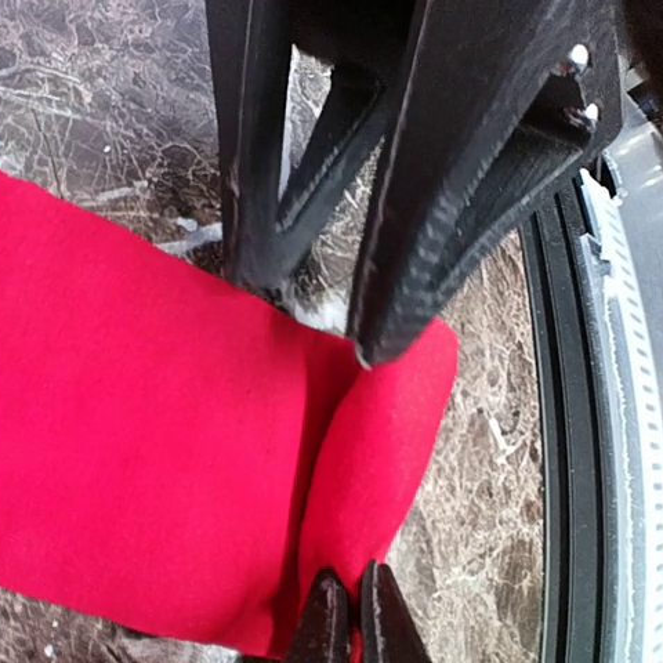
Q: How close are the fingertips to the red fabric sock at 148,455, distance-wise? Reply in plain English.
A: The distance separating the red fabric sock at 148,455 from the fingertips is 49 millimeters.
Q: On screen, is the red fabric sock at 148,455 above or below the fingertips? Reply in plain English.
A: The red fabric sock at 148,455 appears above the fingertips in the photo.
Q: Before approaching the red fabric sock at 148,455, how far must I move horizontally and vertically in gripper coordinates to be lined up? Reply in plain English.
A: To center the red fabric sock at 148,455 on the tool axis, the gripper moves 40 millimeters left and 27 millimeters up.
